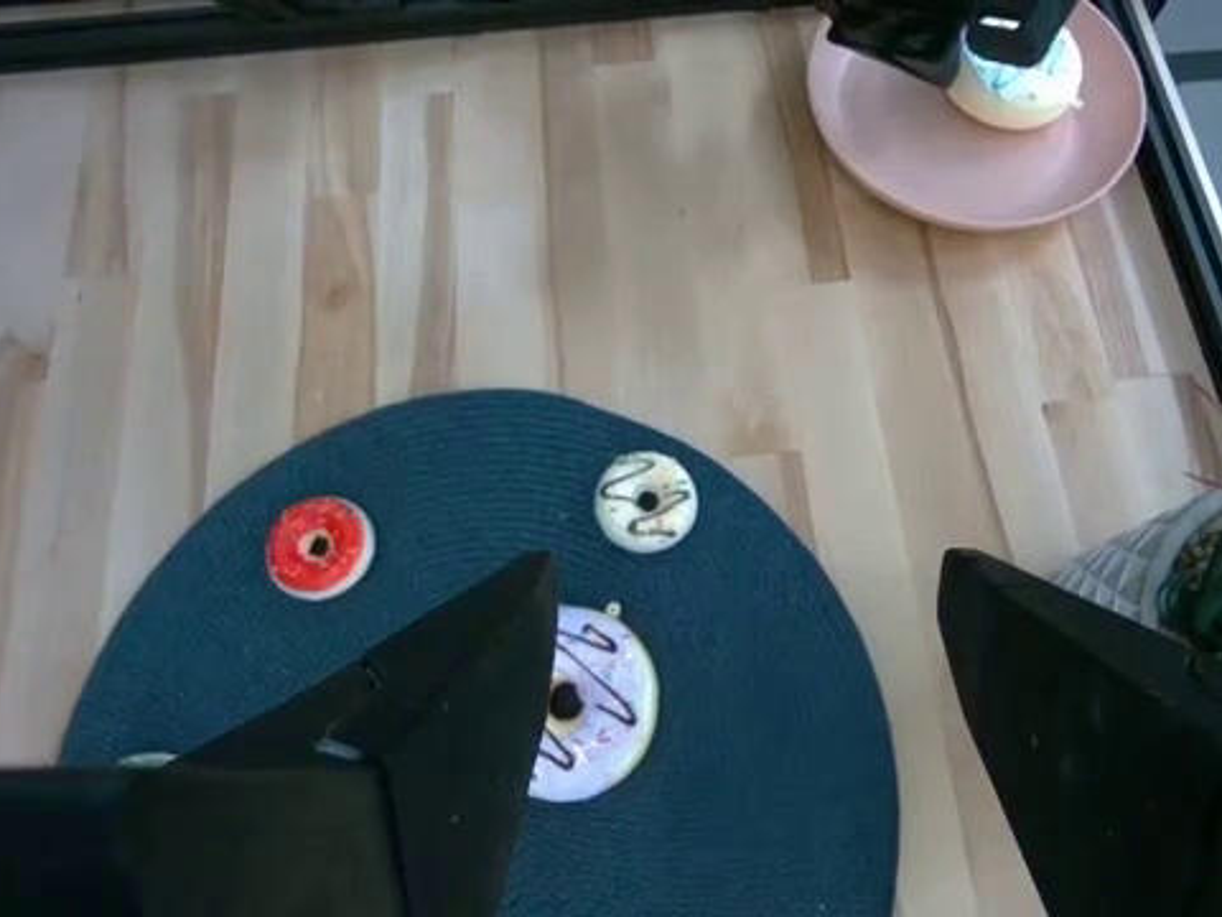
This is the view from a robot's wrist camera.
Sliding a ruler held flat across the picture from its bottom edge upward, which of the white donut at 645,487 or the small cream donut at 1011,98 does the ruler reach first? the white donut
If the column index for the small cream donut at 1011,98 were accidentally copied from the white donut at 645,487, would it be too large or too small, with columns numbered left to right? too small
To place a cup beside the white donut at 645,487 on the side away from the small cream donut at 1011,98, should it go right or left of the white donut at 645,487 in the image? left
